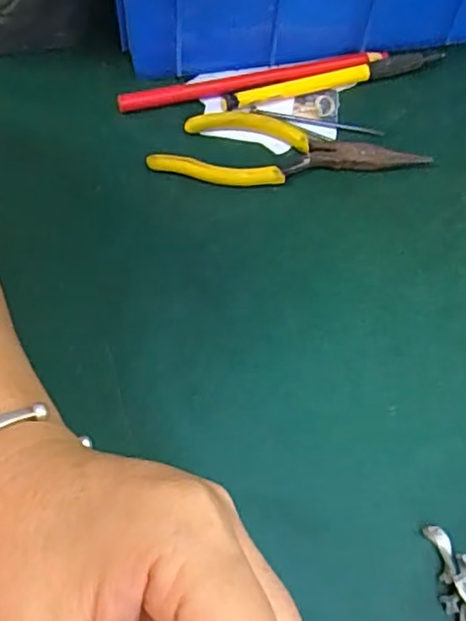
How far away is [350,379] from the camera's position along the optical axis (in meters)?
0.268

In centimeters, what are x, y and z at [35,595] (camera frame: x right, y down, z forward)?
(-4.7, 6.7, 14.4)

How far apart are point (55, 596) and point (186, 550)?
1.31 inches

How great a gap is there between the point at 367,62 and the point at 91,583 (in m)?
0.318

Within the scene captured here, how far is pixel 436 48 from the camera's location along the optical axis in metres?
0.374

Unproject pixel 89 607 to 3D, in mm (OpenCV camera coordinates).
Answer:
(-34, 70, 145)

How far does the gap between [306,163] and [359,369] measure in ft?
0.377

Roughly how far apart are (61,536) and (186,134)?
0.239 metres

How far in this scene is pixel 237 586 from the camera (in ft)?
0.470

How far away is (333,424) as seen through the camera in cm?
25.7

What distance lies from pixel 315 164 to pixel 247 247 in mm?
62

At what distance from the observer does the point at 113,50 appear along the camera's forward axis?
1.194 feet

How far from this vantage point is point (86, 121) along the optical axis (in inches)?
13.29

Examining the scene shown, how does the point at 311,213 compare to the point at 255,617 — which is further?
the point at 311,213

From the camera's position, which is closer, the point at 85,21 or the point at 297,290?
the point at 297,290

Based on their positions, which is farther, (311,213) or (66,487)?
(311,213)

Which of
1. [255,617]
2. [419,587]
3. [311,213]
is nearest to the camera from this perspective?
[255,617]

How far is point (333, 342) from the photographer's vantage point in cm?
27.8

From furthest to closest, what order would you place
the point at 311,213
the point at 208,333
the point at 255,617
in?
the point at 311,213
the point at 208,333
the point at 255,617

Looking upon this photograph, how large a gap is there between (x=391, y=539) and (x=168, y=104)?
0.248m

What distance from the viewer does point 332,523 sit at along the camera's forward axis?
0.783 ft

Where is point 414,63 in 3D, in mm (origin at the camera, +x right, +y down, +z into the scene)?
(109, -149, 367)

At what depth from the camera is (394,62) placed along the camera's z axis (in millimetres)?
363
